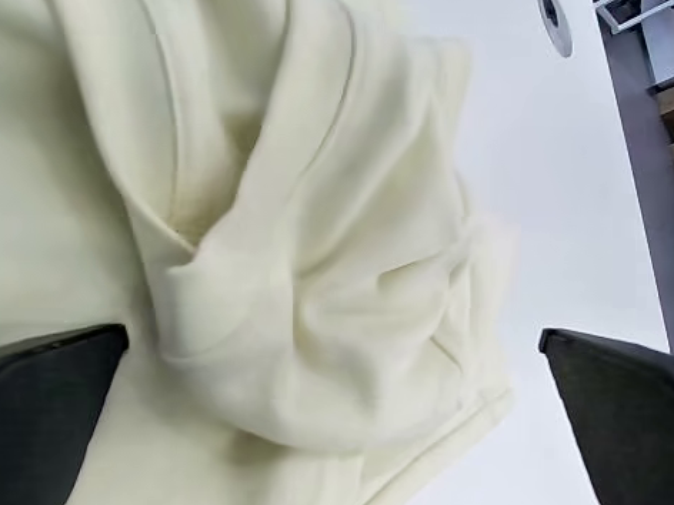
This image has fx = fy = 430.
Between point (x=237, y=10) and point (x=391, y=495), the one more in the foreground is point (x=237, y=10).
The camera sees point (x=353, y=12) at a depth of 4.6 inches.
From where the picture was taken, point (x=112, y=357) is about 3.2 inches away.
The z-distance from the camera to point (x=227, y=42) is 4.3 inches.
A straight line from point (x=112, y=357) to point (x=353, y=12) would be 3.9 inches long.
